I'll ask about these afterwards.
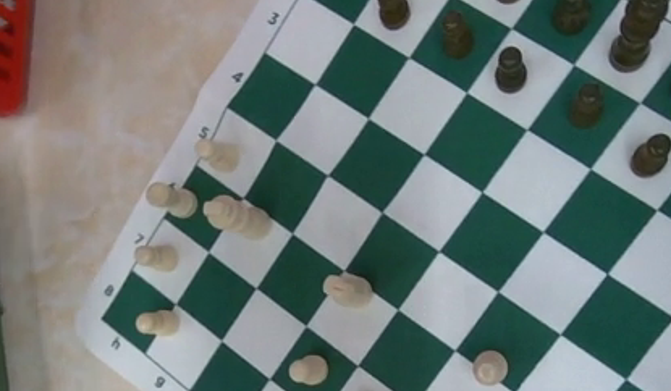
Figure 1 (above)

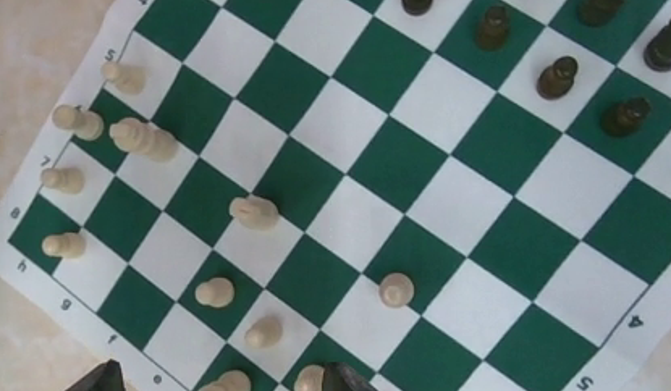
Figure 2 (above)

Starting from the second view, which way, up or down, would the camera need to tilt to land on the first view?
Up.
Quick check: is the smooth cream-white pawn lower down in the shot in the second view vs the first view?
No.
